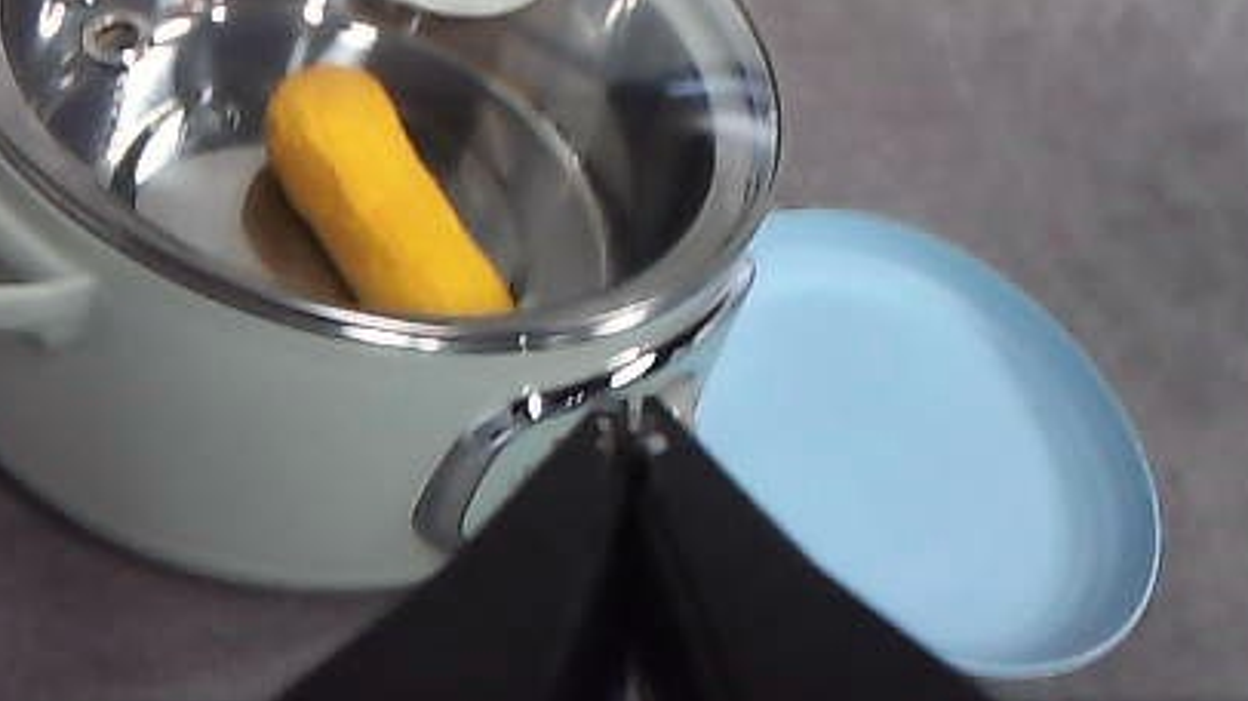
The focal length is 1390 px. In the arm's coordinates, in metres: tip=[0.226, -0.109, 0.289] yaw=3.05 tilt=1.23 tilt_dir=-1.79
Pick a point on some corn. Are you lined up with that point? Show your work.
Corn: at (373, 192)
Going straight down, the gripper lands: below the picture
Gap right in the picture ≈ -0.014 m
Gap up in the picture ≈ 0.231 m
Picture right, in the arm's axes = (cos(yaw), sin(yaw)) = (cos(3.05), sin(3.05)) = (-0.996, 0.091)
Picture up, in the arm's axes = (-sin(yaw), cos(yaw)) = (-0.091, -0.996)
Move = gap right × picture right + gap up × picture up = -0.014 × (-0.996, 0.091) + 0.231 × (-0.091, -0.996) = (-0.007, -0.231) m
Goal = tip + move = (0.226, -0.109) + (-0.007, -0.231) = (0.219, -0.340) m
Distance to move = √((-0.007)² + (-0.231)²) = 0.231 m
Lined up (within 0.02 m)? 0.231 ≥ 0.02, so no
